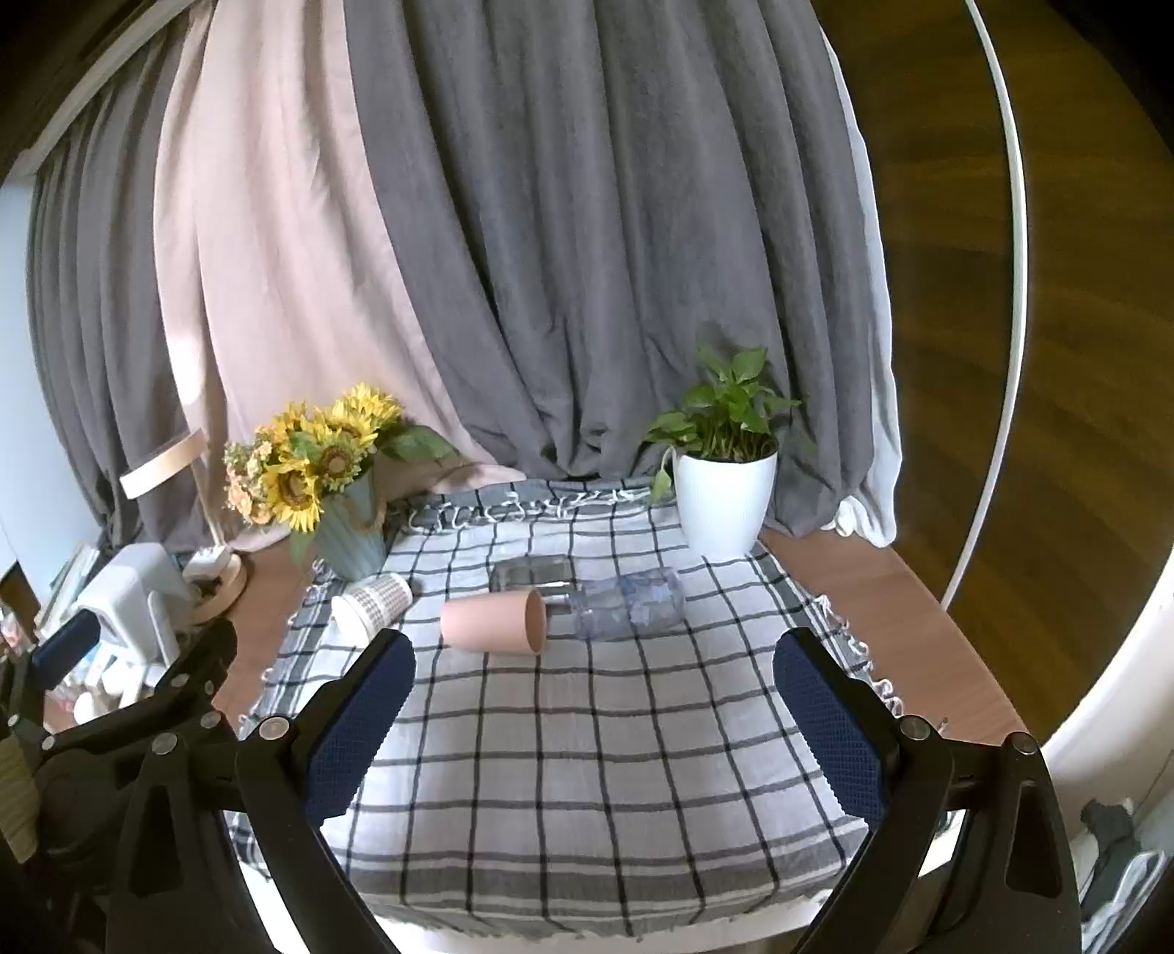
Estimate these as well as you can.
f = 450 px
So the gripper opens to 0.3 metres. Is the white plant pot at <723, 501> too wide for it? Return a boolean.
=> False
Considering the location of the checked cloth at <625, 787>, what displacement along the camera's left/right, up/down and forward/back would the tan cup at <507, 621> need to reach it?
=> 0.12 metres to the right, then 0.12 metres down, then 0.12 metres back.
From where the camera sits, is the white plant pot at <723, 501> closer or farther than the checked cloth at <625, 787>?
=> Farther.
Picture-wise, does getting the checked cloth at <625, 787> to the white plant pot at <723, 501> require moving it down or up?
=> Up.
Someone wants to drag the white plant pot at <723, 501> to the tan cup at <507, 621>. Do they drag it right or left in the picture?
=> Left.
